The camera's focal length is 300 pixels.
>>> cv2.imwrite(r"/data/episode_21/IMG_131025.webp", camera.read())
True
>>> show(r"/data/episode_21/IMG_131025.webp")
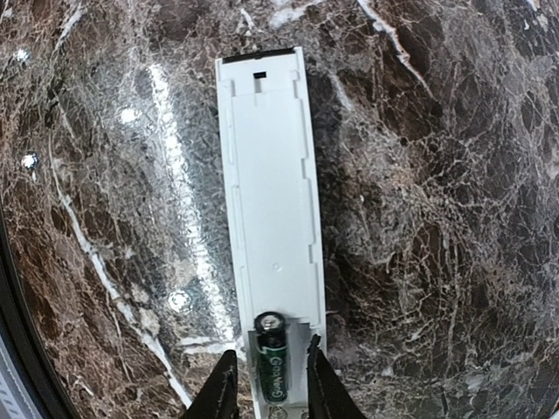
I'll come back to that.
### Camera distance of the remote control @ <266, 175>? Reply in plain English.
3.6 inches from the camera.

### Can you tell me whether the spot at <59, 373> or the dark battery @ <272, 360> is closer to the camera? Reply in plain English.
I'd say the dark battery @ <272, 360>.

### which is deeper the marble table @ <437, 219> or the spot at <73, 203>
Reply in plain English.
The spot at <73, 203> is further away.

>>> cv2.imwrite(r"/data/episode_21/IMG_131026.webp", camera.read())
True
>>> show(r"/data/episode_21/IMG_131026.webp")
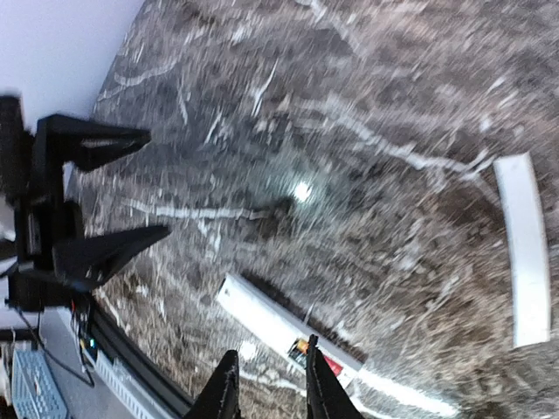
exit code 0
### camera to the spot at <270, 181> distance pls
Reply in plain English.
Maybe 11.7 inches.

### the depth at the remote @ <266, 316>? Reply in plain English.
About 9.9 inches.

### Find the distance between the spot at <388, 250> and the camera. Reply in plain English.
It's about 9.1 inches away.

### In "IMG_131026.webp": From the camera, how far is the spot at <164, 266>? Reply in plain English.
I'd estimate 14.1 inches.

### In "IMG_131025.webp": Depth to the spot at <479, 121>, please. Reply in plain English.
4.0 inches or so.

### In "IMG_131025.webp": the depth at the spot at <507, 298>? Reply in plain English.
Approximately 4.1 inches.

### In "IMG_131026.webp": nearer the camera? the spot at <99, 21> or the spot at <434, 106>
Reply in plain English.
The spot at <434, 106> is the nearer one.

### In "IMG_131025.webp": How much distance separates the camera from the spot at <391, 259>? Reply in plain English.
4.3 inches from the camera.

